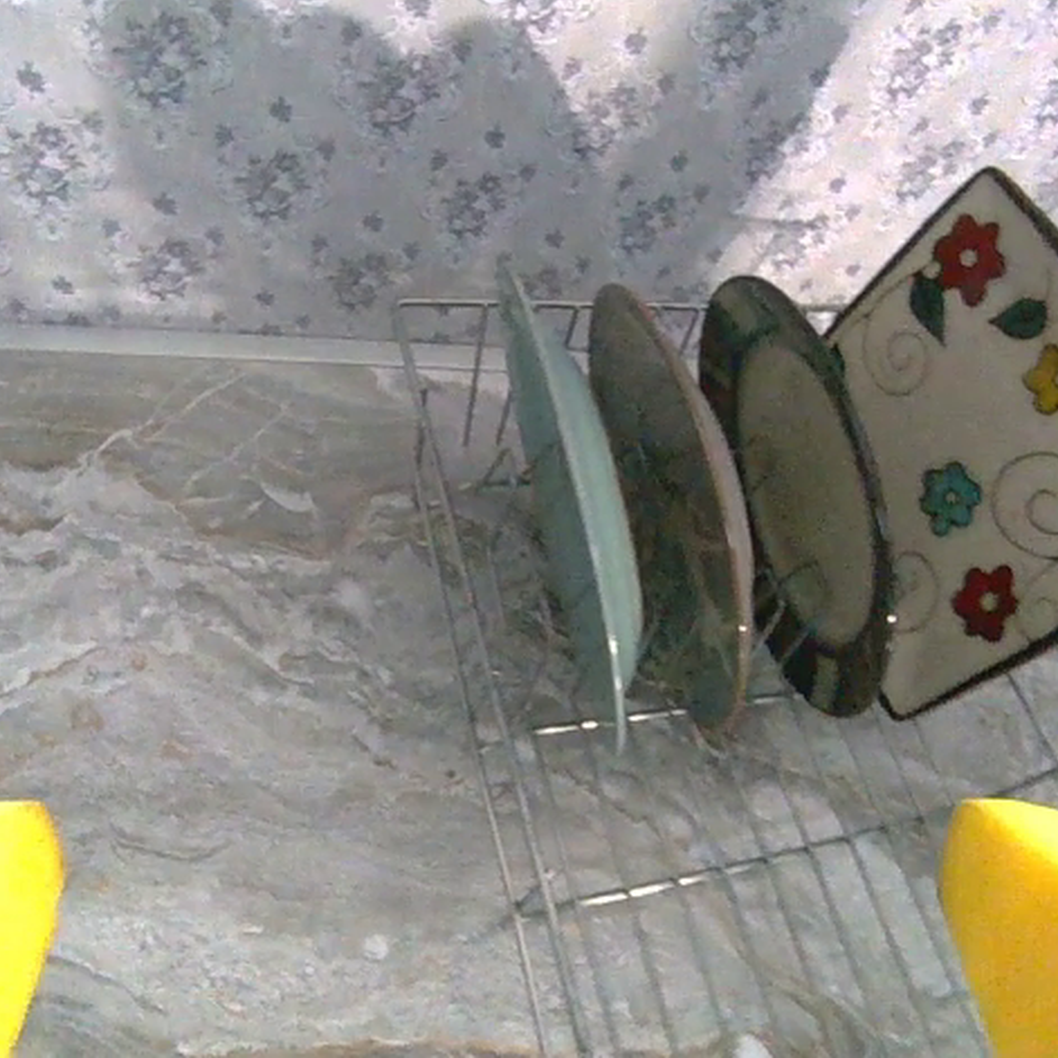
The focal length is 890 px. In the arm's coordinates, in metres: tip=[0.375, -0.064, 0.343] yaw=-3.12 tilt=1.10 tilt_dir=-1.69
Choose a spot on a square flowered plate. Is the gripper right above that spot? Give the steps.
Square flowered plate: at (1027, 418)
Spot straight below the gripper: below the picture
Gap right in the picture ≈ 0.305 m
Gap up in the picture ≈ 0.265 m
Picture right, in the arm's axes = (cos(yaw), sin(yaw)) = (cos(-3.12), sin(-3.12)) = (-1.000, -0.022)
Picture up, in the arm's axes = (-sin(yaw), cos(yaw)) = (0.022, -1.000)
Move = gap right × picture right + gap up × picture up = 0.305 × (-1.000, -0.022) + 0.265 × (0.022, -1.000) = (-0.299, -0.272) m
Target = tip + move = (0.375, -0.064) + (-0.299, -0.272) = (0.076, -0.336) m
Length of the move = √((-0.299)² + (-0.272)²) = 0.404 m
Lined up (within 0.02 m)? 0.404 ≥ 0.02, so no
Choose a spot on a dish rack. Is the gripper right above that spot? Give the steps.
Dish rack: at (708, 895)
Spot straight below the gripper: below the picture
Gap right in the picture ≈ 0.194 m
Gap up in the picture ≈ 0.082 m
Picture right, in the arm's axes = (cos(yaw), sin(yaw)) = (cos(-3.12), sin(-3.12)) = (-1.000, -0.022)
Picture up, in the arm's axes = (-sin(yaw), cos(yaw)) = (0.022, -1.000)
Move = gap right × picture right + gap up × picture up = 0.194 × (-1.000, -0.022) + 0.082 × (0.022, -1.000) = (-0.192, -0.086) m
Target = tip + move = (0.375, -0.064) + (-0.192, -0.086) = (0.183, -0.150) m
Length of the move = √((-0.192)² + (-0.086)²) = 0.210 m
Lined up (within 0.02 m)? 0.210 ≥ 0.02, so no
